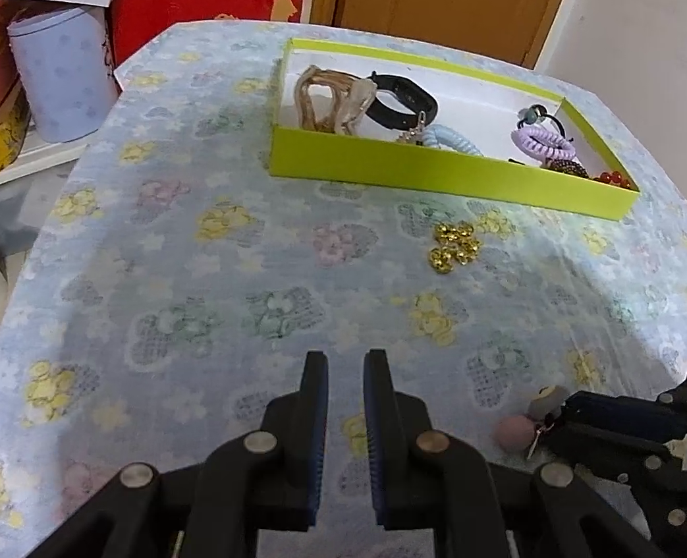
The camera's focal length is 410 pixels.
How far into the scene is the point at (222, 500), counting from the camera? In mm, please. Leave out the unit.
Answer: 63
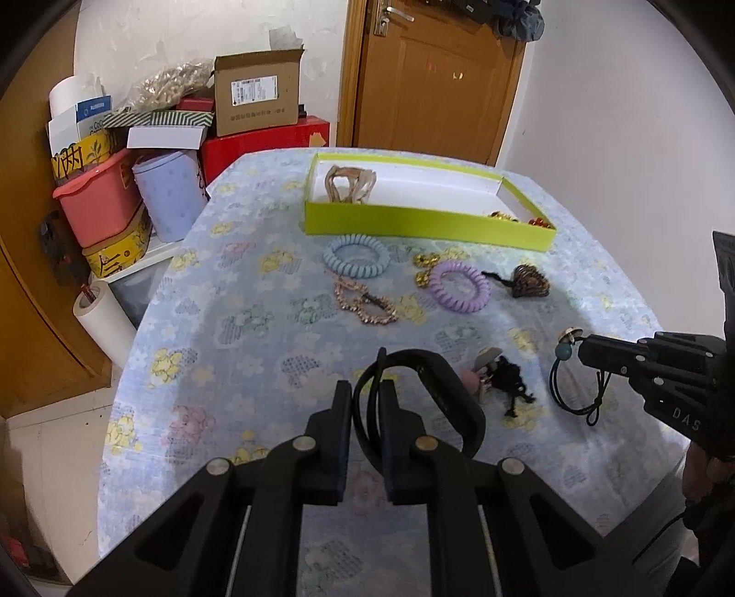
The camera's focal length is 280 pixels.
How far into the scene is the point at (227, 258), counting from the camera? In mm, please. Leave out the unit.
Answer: 218
